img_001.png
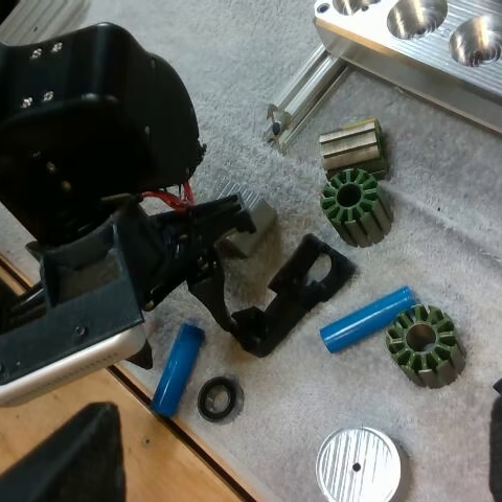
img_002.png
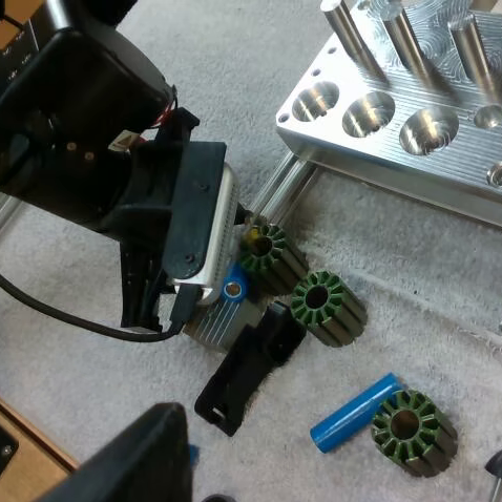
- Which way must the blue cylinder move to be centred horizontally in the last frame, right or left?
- Left.
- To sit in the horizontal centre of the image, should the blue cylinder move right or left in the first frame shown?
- Left.
